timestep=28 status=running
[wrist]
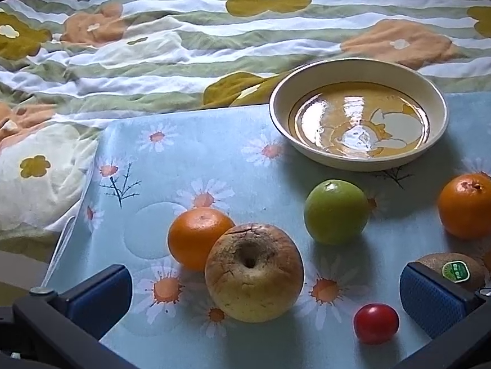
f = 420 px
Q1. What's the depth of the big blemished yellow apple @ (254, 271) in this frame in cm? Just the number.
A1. 27.9

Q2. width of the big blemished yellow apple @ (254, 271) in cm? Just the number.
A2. 6.9

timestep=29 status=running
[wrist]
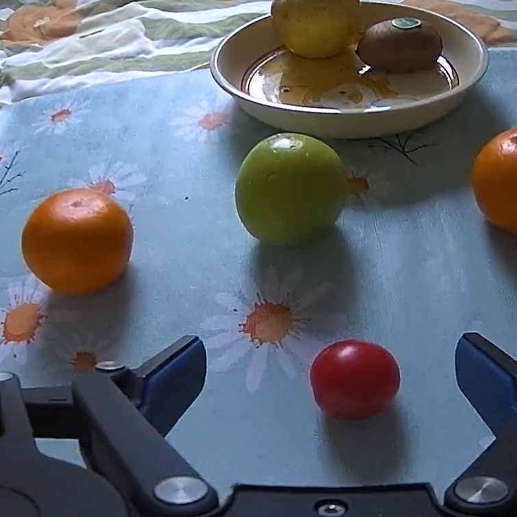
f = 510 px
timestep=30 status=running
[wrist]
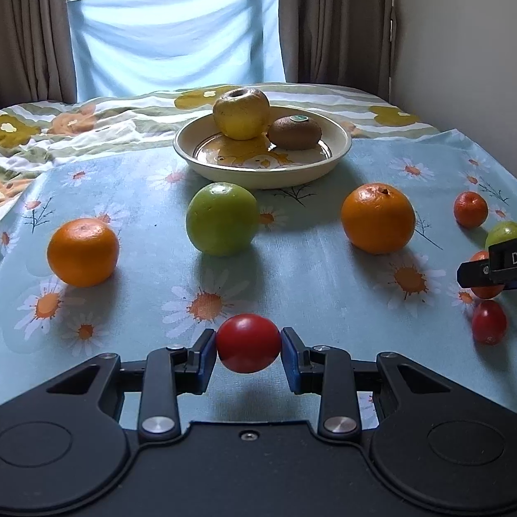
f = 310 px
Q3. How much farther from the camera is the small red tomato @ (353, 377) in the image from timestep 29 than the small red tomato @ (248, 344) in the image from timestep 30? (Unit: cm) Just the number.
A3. 4.3

